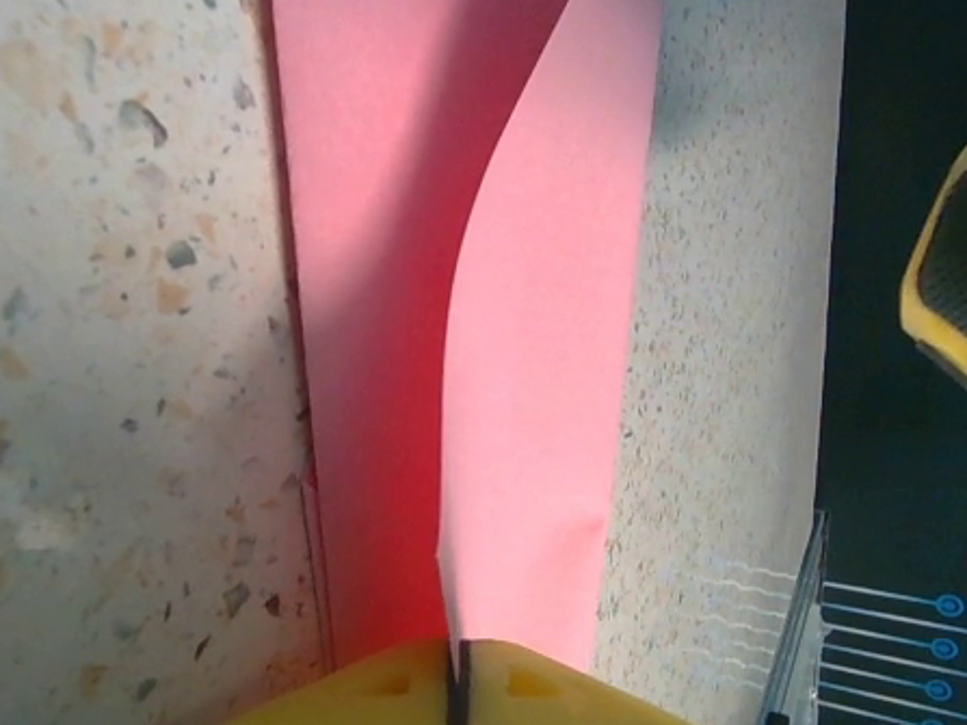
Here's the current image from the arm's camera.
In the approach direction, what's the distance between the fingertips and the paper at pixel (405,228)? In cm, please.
about 2.3 cm

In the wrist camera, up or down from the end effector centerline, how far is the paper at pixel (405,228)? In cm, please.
4.5 cm up

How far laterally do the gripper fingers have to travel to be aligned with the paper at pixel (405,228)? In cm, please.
0.6 cm left

